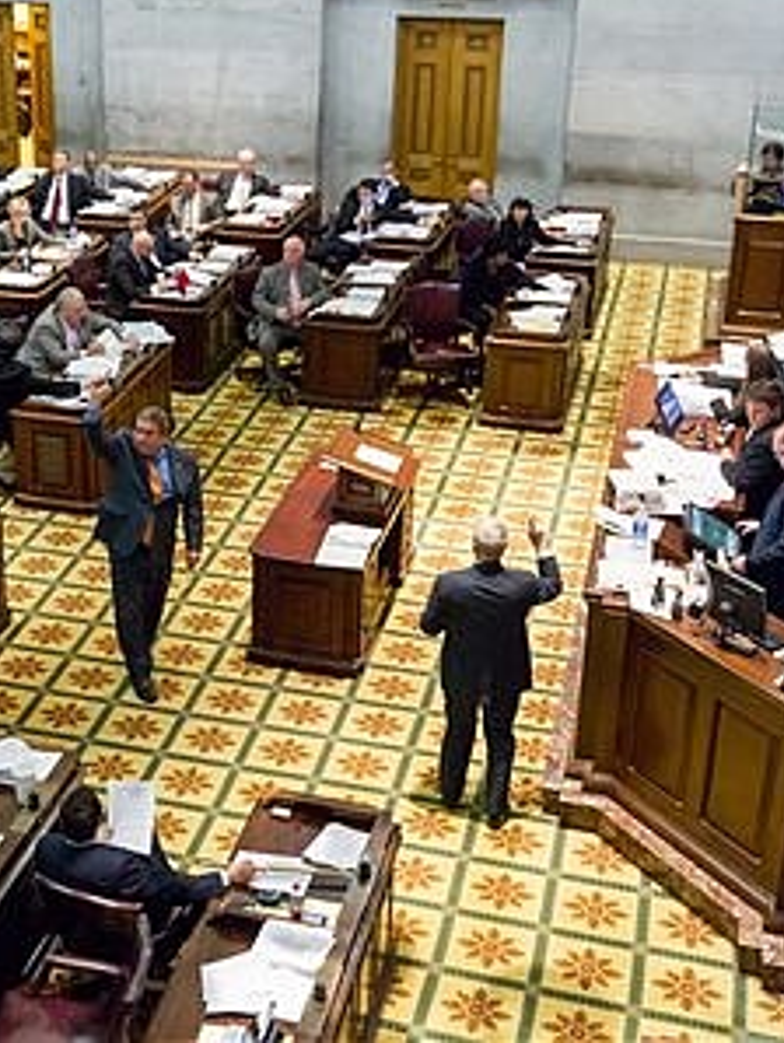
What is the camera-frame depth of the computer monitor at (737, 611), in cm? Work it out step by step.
Edges: (708, 562), (764, 646)
Physical size across the view ≈ 42.7 cm
Apparent size = √((764 - 708)² + (646 - 562)²) = 101 px
Focal length ≈ 1690 px
Distance = focal length · physical size / apparent size = 1690 · 42.7 / 101 = 714.5 cm
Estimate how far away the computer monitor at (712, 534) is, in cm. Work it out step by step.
Edges: (683, 513), (740, 551)
Physical size across the view ≈ 32.4 cm
Apparent size = √((740 - 683)² + (551 - 513)²) = 69 px
Distance = focal length · physical size / apparent size = 1690 · 32.4 / 69 = 793.6 cm
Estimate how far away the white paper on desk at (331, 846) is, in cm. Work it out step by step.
Edges: (310, 841), (364, 858)
Physical size across the view ≈ 21.8 cm
Apparent size = √((364 - 310)² + (858 - 841)²) = 57 px
Distance = focal length · physical size / apparent size = 1690 · 21.8 / 57 = 646.4 cm
